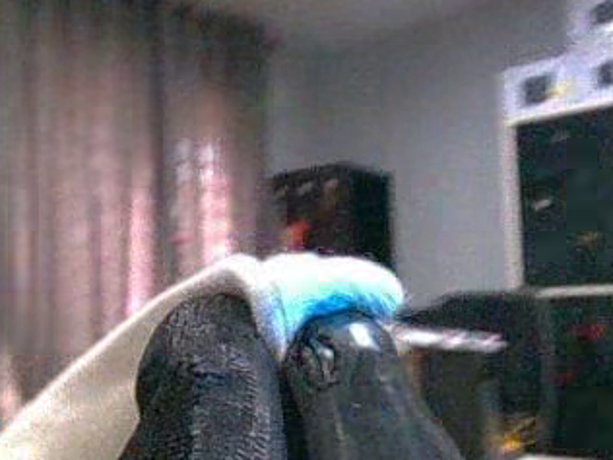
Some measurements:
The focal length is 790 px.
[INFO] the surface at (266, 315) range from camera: 8.4 centimeters
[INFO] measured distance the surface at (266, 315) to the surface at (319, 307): 0.7 centimeters
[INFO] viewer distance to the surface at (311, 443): 6.9 centimeters
